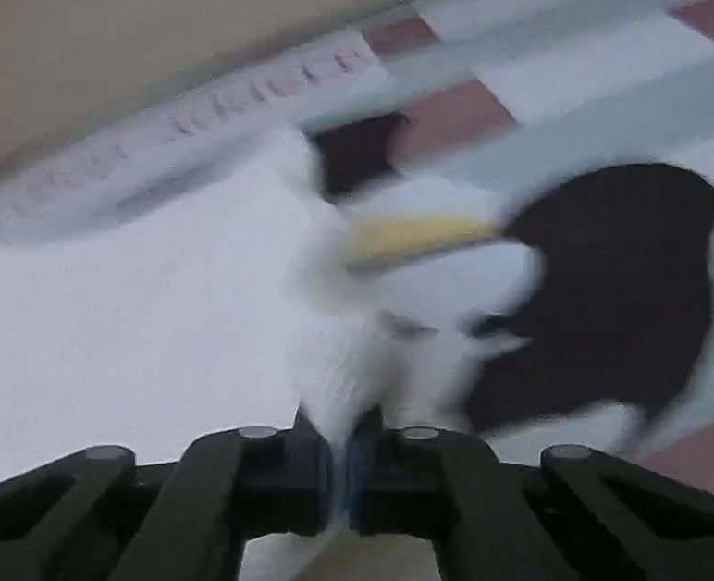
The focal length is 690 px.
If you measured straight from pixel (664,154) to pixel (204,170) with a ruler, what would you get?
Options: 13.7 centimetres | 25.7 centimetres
25.7 centimetres
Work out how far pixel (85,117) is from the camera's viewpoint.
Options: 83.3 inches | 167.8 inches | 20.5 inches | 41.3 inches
20.5 inches
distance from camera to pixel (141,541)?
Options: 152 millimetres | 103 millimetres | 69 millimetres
69 millimetres
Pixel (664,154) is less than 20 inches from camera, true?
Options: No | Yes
Yes
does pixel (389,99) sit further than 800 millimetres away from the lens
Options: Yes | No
No
